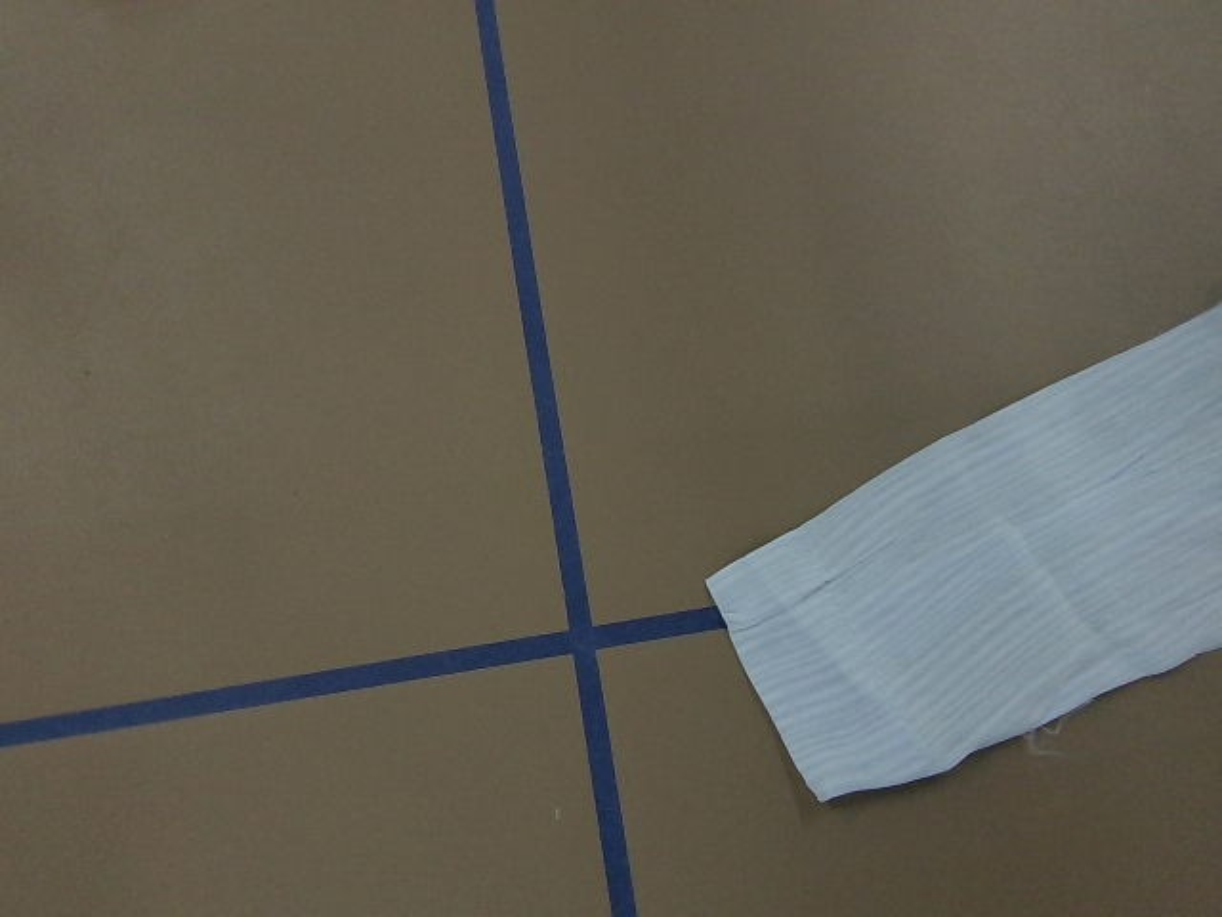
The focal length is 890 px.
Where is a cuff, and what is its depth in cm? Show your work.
Location: (934, 660)
Opposite edges: (956, 432), (1084, 703)
Apparent span = sqrt((1084 - 956)^2 + (703 - 432)^2) = 300 px
Physical span: about 12.3 cm
Depth = focal length * physical span / apparent span = 890 * 12.3 / 300 = 36.5 cm
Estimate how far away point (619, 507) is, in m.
0.39
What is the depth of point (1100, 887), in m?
0.35
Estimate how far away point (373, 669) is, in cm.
37.5
